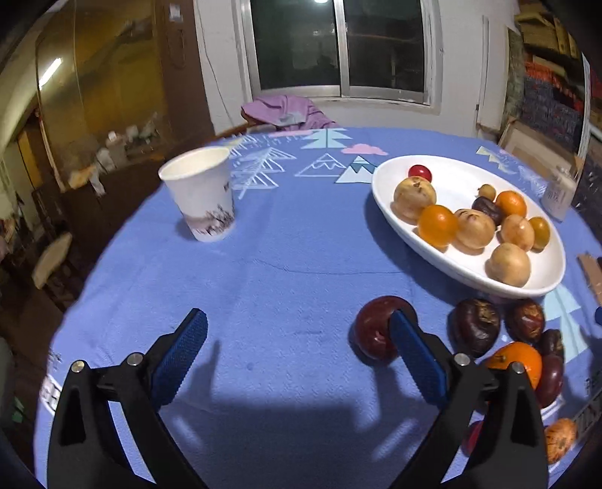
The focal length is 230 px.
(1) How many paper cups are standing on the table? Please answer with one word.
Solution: One
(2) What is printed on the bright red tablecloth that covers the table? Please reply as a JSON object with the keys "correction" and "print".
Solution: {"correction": "The tablecloth is blue, not red.", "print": "simple triangular mountain and tree shapes"}
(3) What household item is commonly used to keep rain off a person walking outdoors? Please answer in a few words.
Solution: An umbrella
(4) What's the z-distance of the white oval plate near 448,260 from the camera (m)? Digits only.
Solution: 0.135
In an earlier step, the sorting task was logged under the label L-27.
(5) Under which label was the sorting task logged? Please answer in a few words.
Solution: Label L-27
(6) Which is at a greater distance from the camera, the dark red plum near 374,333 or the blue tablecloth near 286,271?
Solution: blue tablecloth
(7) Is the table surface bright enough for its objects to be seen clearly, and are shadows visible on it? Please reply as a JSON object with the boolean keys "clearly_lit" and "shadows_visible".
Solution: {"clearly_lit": true, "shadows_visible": true}
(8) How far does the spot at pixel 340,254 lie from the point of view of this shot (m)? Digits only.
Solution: 0.204
